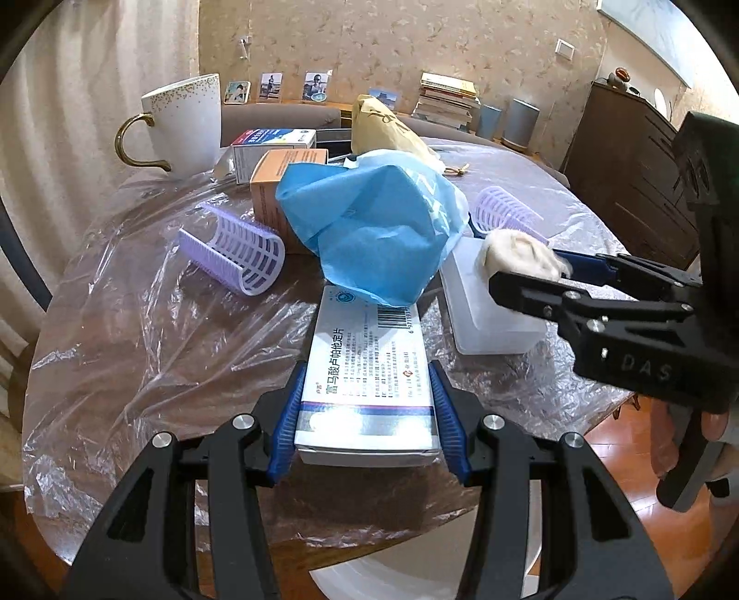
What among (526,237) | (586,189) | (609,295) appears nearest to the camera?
(526,237)

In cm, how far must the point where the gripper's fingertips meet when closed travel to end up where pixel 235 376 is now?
6.8

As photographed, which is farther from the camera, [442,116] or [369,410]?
[442,116]

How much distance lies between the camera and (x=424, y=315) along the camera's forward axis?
0.173 meters

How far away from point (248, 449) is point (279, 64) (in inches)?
64.92

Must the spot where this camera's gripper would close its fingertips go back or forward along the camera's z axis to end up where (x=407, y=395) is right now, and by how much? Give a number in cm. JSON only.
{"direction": "back", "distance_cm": 3.3}

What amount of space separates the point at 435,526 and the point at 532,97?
156.8 cm

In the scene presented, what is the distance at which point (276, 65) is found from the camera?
1.039m

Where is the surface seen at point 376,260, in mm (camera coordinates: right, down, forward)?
(4, -17, 119)

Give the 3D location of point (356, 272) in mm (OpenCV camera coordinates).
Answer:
(-4, -12, 119)

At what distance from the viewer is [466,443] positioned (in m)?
0.069

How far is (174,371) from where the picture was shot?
0.128 metres

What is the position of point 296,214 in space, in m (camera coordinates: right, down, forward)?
(-0.029, -0.036, 0.111)

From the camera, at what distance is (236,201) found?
0.232m

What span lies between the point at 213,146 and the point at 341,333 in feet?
0.950

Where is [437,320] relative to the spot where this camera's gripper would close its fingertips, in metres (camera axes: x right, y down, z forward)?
(0.044, -0.023, 0.042)

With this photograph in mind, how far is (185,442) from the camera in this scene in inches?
2.58

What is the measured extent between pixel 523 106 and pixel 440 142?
1008mm

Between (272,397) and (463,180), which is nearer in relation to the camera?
(272,397)

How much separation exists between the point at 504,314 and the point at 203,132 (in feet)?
1.068

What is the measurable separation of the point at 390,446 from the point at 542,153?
5.245 feet

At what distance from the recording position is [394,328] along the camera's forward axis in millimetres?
123

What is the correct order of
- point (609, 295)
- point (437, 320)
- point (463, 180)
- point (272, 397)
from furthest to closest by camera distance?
1. point (463, 180)
2. point (609, 295)
3. point (437, 320)
4. point (272, 397)

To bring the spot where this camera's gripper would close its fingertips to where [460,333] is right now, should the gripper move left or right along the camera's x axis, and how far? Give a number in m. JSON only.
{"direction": "right", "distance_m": 0.054}

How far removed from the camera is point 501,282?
0.125m

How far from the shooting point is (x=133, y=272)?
16.7 cm
